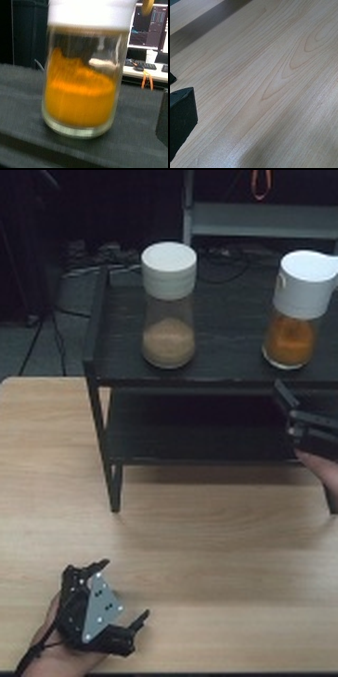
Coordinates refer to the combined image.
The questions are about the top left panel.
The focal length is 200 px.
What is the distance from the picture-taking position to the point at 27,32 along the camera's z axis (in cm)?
158.1

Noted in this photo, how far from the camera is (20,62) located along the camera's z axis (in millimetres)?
1682

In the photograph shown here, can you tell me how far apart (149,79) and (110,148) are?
1319 millimetres

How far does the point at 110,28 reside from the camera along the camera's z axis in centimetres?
13.2

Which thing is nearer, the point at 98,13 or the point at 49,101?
the point at 98,13

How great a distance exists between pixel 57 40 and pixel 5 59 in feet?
4.402

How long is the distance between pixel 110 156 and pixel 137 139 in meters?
0.035

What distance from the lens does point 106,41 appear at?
134mm

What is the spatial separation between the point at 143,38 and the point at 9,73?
1.657m

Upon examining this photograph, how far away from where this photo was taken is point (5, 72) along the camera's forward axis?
29.2 cm

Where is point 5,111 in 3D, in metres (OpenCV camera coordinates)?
(-0.070, 0.025, 0.172)

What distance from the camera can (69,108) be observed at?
0.144 m

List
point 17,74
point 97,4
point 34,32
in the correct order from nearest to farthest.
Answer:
point 97,4 < point 17,74 < point 34,32

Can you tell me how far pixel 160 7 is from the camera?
5.657 ft

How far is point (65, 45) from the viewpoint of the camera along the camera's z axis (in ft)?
0.443

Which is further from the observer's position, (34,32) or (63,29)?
(34,32)

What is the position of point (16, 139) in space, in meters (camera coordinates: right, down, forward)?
(-0.049, 0.041, 0.142)
